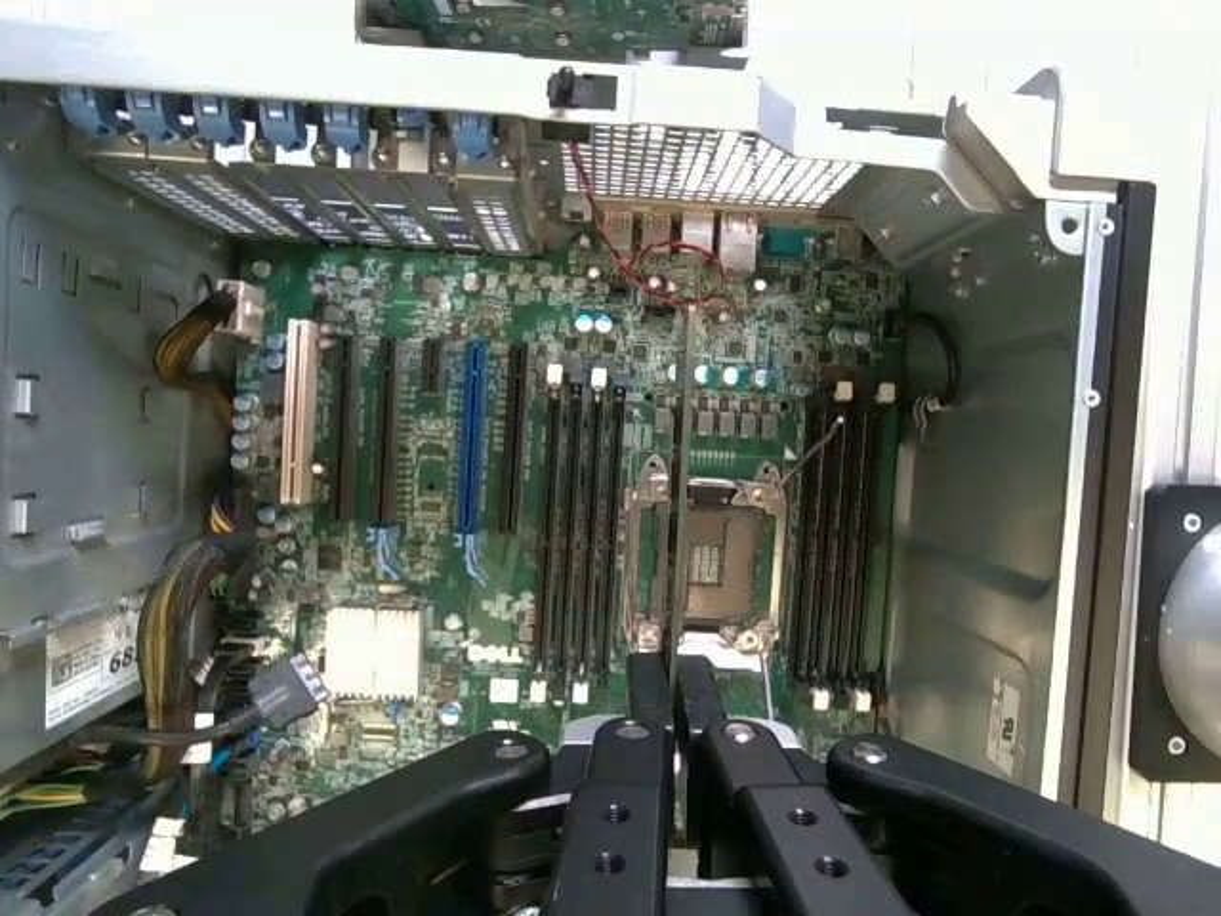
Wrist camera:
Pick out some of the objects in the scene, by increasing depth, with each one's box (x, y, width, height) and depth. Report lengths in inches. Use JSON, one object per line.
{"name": "black yellow cable bundle", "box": [137, 534, 117, 248], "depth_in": 11.2}
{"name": "black yellow cable bundle", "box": [153, 290, 84, 132], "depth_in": 11.6}
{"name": "black yellow cable bundle", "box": [208, 494, 29, 40], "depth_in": 13.2}
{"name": "black RAM slot", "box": [332, 336, 30, 187], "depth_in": 14.0}
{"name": "blue expansion slot", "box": [456, 340, 32, 196], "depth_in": 14.0}
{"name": "black RAM slot", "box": [500, 344, 28, 190], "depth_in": 14.1}
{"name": "green motherboard", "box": [231, 231, 671, 597], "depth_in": 14.1}
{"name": "black RAM slot", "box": [420, 338, 25, 57], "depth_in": 14.1}
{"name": "black RAM slot", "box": [374, 340, 30, 185], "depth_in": 14.2}
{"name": "black RAM slot", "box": [536, 387, 31, 285], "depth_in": 14.4}
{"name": "black RAM slot", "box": [559, 384, 29, 288], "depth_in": 14.4}
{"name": "black RAM slot", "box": [593, 387, 33, 287], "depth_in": 14.4}
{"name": "black RAM slot", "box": [574, 391, 35, 281], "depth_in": 14.4}
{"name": "black RAM slot", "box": [851, 408, 29, 273], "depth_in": 14.5}
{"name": "black RAM slot", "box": [817, 429, 32, 252], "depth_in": 14.6}
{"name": "black RAM slot", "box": [790, 399, 40, 282], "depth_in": 14.7}
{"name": "black RAM slot", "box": [834, 406, 36, 275], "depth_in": 14.7}

